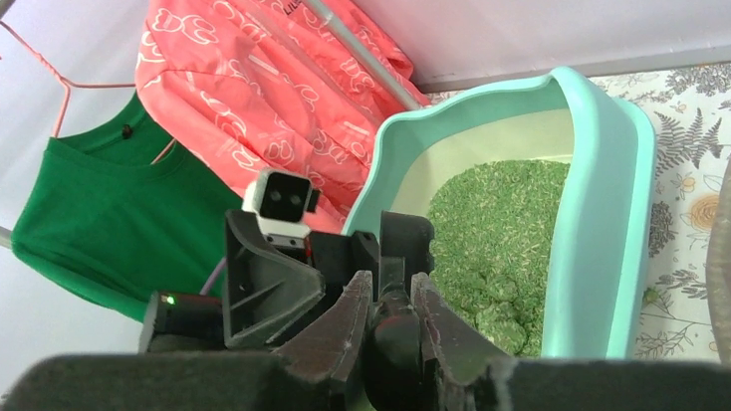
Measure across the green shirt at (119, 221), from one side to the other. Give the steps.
Physical span ≈ 19.6 cm
Edges: (72, 291), (164, 155)
Span in pixels = sqrt((164 - 72)^2 + (291 - 155)^2) = 164 px
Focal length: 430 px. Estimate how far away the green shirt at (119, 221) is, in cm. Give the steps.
Depth = focal length * physical span / span in pixels = 430 * 19.6 / 164 = 51.4 cm
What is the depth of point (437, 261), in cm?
57.7
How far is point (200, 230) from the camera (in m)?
0.59
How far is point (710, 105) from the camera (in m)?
0.45
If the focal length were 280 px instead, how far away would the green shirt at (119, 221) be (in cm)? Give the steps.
Depth = focal length * physical span / span in pixels = 280 * 19.6 / 164 = 33.5 cm
